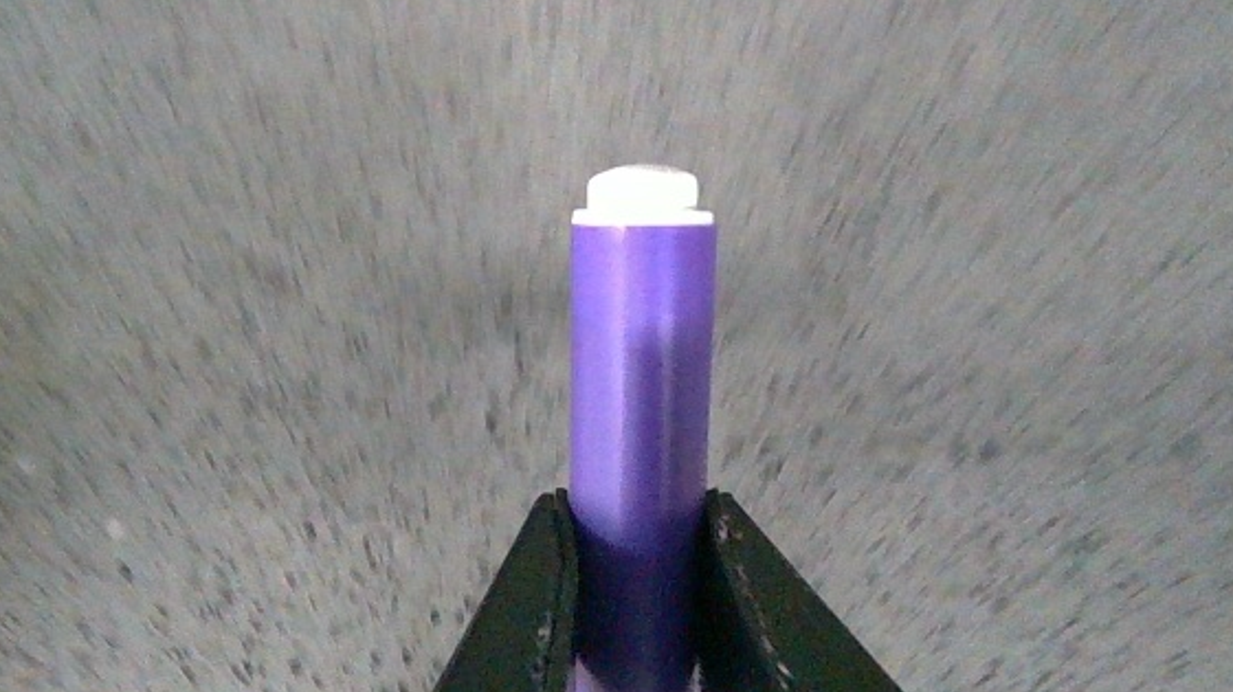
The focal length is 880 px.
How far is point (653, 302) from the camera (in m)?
0.09
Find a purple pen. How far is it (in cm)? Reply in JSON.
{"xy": [642, 244], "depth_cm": 8.8}
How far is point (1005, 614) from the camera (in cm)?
18.0
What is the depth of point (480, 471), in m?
0.19
